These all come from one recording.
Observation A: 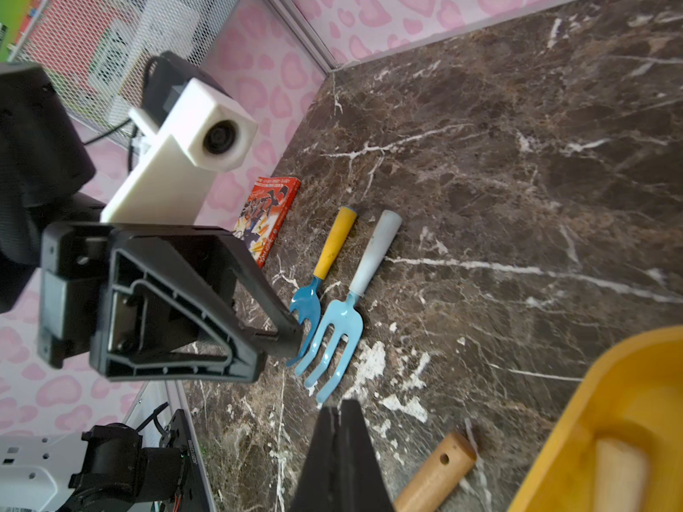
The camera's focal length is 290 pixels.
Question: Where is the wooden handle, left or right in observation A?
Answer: Right

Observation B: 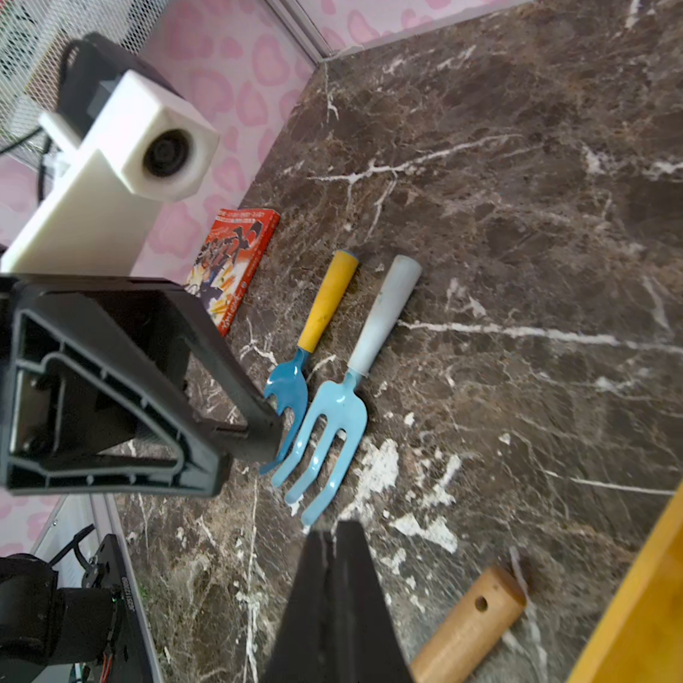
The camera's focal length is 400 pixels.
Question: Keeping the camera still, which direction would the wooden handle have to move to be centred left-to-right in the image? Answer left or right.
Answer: Left

